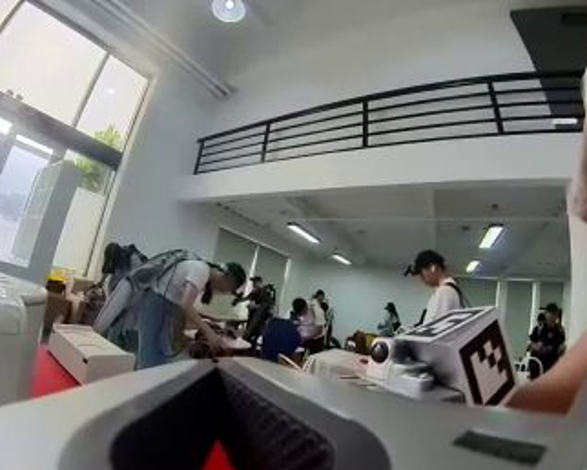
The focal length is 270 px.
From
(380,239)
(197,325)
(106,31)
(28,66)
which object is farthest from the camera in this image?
(380,239)

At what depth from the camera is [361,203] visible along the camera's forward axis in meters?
3.61

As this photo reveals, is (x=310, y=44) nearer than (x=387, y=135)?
No

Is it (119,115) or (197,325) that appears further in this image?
(119,115)

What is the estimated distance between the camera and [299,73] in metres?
3.50

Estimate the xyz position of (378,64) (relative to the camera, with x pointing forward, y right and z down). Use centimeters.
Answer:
(300.5, 108.0, -193.0)

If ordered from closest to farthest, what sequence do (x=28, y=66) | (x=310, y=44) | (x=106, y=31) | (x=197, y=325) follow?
(x=197, y=325) → (x=28, y=66) → (x=106, y=31) → (x=310, y=44)

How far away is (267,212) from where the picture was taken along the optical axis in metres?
4.47

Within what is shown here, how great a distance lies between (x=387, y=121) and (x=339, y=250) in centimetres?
332.9

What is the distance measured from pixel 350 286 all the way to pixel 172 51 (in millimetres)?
5458

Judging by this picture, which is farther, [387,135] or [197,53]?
[197,53]

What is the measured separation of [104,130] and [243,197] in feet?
6.76

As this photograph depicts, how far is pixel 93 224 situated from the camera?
9.249ft

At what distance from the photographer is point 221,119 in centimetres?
403.7

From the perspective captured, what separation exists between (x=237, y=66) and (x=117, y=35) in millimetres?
2008

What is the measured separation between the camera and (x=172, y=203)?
368.5 cm

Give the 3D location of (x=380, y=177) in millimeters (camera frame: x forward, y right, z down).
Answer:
(2659, 825, -529)

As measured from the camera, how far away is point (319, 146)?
10.518 ft

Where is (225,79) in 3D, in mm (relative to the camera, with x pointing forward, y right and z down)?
(4119, -1004, -2614)

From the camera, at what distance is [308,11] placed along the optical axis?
3484 millimetres

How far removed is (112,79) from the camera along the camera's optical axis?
9.302ft

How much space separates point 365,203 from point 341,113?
111.5 centimetres

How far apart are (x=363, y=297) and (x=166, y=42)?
5.74 meters
